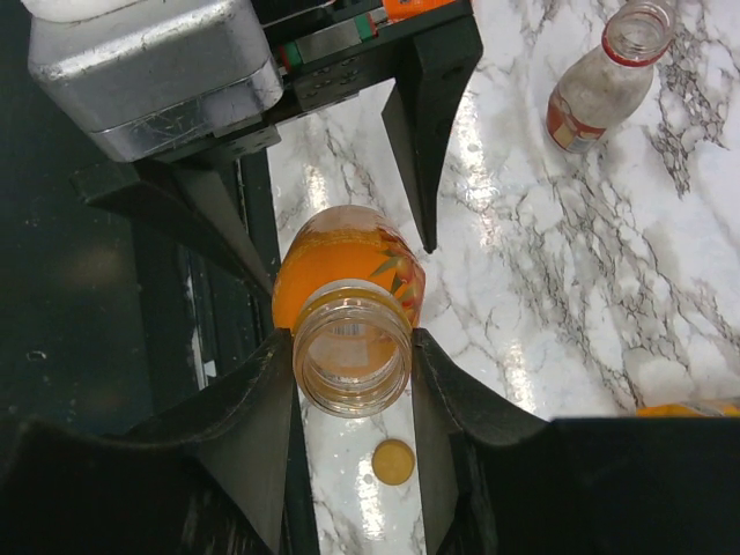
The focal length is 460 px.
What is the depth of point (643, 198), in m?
0.405
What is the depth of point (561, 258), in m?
0.414
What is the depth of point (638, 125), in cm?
40.9
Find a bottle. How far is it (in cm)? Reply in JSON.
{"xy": [605, 87], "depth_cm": 31.5}
